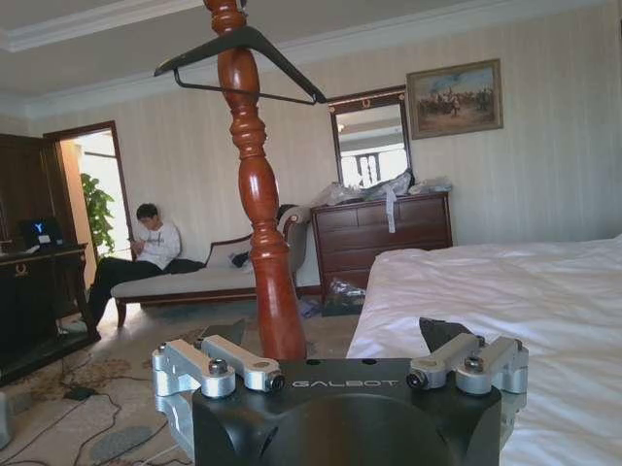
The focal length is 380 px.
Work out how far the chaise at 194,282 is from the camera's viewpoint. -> That's 11.2 feet.
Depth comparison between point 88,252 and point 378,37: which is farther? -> Point 88,252 is deeper.
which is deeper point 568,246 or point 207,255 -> Point 207,255.
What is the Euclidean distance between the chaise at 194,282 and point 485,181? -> It's about 9.2 feet.
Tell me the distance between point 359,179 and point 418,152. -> About 2.0 feet apart.
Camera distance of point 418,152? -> The depth is 11.9 feet.
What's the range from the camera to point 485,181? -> Roughly 11.6 feet.
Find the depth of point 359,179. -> Roughly 12.2 feet.
